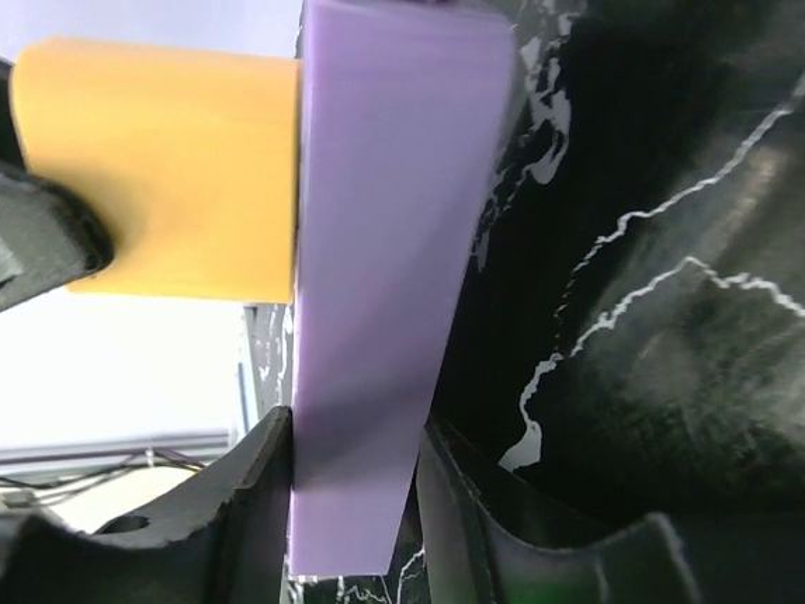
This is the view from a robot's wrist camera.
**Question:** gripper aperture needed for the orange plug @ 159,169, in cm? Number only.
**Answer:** 4.1

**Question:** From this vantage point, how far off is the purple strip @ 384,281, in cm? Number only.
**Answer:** 10.1

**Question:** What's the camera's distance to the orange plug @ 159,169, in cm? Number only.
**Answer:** 8.5

